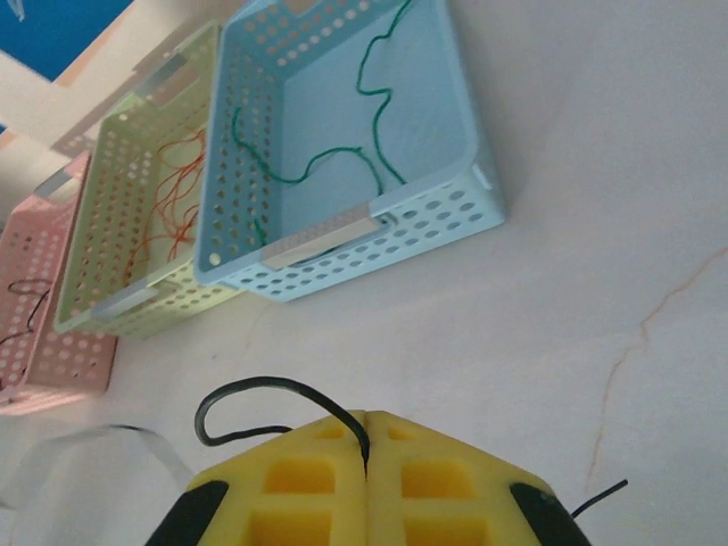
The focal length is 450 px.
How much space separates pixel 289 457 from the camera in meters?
0.072

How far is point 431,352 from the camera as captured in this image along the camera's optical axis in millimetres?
282

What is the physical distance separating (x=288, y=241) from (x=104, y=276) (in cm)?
30.7

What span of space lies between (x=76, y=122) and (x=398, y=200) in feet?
2.014

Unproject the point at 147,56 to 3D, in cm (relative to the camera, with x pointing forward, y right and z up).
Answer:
(55.6, -26.9, 27.2)

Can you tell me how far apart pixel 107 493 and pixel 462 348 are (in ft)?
1.211

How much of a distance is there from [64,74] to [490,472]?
2.299 feet

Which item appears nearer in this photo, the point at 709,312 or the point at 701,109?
the point at 709,312

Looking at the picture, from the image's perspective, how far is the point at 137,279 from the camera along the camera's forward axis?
1.631 ft

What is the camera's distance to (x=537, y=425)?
233mm

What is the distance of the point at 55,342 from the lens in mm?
439

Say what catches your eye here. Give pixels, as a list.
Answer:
- black cable [269,381]

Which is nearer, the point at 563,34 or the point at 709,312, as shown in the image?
the point at 709,312

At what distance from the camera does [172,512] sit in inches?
2.28

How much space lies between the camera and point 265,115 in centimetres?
43.6

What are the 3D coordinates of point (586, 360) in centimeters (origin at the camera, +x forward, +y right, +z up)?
(23.1, 11.7, -4.5)

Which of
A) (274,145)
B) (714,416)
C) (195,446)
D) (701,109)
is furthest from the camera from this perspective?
(274,145)

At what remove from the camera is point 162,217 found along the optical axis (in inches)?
20.93
